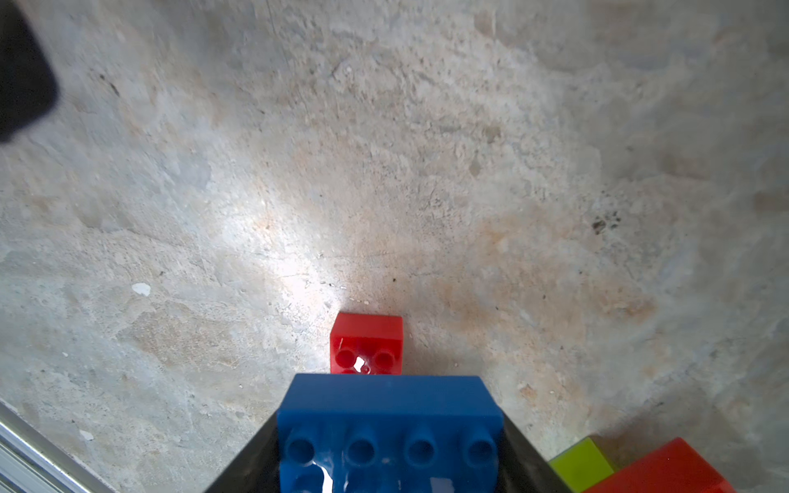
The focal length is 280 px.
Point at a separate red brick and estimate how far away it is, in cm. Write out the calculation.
Position in the image: (365, 336)
Edge pixels: (330, 343), (402, 344)
Apparent size = √((402 − 330)² + (344 − 343)²) = 72 px
Physical size ≈ 3.1 cm
Depth = focal length × physical size / apparent size = 280 × 3.1 / 72 = 12.1 cm
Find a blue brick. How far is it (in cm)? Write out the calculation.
Position in the image: (393, 434)
Edge pixels: (278, 433), (501, 433)
Apparent size = 501 − 278 = 223 px
Physical size ≈ 5.8 cm
Depth = focal length × physical size / apparent size = 280 × 5.8 / 223 = 7.3 cm
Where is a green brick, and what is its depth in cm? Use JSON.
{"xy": [582, 466], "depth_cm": 14.4}
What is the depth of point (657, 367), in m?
0.14
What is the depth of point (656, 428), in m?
0.15
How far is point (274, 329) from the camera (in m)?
0.14
